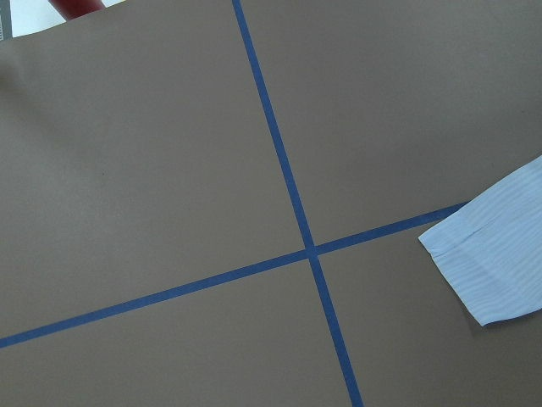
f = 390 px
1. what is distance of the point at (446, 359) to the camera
0.367m
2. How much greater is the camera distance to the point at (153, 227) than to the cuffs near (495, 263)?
0.061m
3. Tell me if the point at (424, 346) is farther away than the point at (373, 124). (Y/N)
N
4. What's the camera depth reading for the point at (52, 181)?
0.474m
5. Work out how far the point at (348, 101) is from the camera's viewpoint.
0.448m
